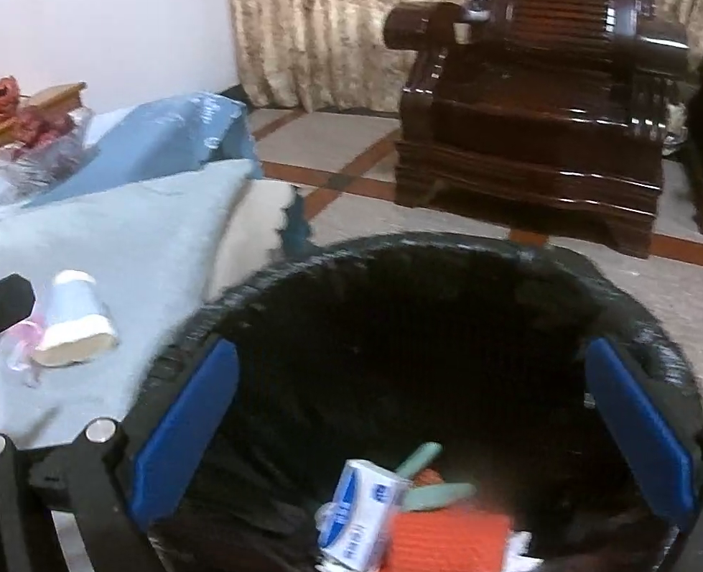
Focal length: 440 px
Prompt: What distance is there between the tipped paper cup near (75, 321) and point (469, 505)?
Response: 0.383 m

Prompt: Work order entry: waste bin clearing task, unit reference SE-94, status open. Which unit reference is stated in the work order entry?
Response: The unit reference stated is SE-94.

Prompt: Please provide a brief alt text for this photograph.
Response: A robotic gripper is held above an open waste bin in a furnished room.

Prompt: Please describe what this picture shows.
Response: Two blue-padded gripper jaws are positioned over an open bin with a black liner holding a few discarded items, beside a cloth-covered surface and in front of a dark wooden chair.

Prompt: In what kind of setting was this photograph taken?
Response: An indoor room with a tiled floor

